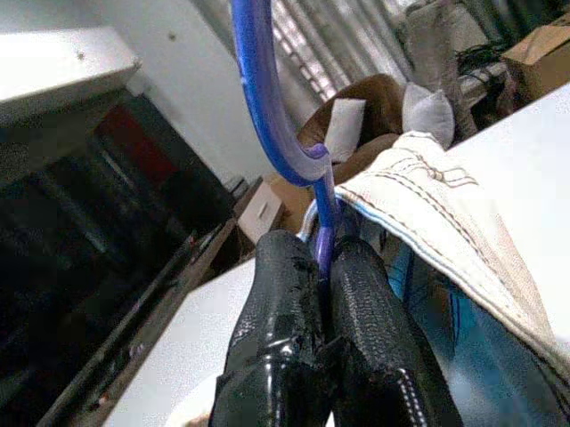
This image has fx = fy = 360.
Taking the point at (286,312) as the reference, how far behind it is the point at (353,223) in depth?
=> 42 millimeters.
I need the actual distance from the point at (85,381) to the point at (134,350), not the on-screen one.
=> 152 millimeters.
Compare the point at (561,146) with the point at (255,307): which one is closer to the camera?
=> The point at (255,307).
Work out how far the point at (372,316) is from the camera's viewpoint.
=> 64 millimeters.
